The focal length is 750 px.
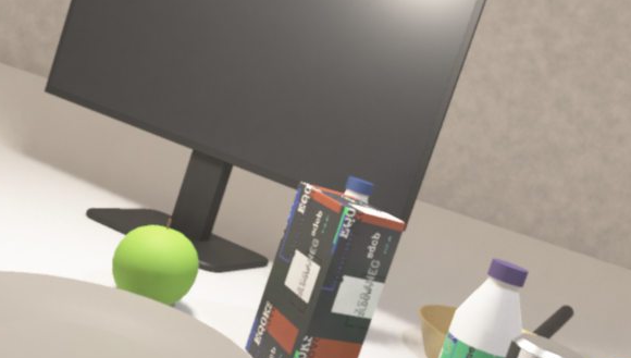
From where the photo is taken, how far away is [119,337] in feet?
2.042

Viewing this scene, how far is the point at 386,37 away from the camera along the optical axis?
0.934 meters

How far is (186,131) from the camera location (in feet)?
3.427

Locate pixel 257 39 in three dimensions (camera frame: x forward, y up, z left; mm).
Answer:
(1007, 185, 77)

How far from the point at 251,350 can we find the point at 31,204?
1.457 ft

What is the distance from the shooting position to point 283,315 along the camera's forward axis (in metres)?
0.658

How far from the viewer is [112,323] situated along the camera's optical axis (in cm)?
64.0

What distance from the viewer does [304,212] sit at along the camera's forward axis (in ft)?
2.196

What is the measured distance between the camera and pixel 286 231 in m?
0.688

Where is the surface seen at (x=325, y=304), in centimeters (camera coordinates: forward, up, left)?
(62.2, -10.4, -0.9)

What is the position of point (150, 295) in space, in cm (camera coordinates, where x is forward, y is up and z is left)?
(70.9, -11.0, 15.5)

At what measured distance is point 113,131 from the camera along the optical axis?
2.068m

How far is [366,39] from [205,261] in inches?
13.54

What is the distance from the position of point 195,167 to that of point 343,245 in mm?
477

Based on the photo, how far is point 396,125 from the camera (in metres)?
0.923
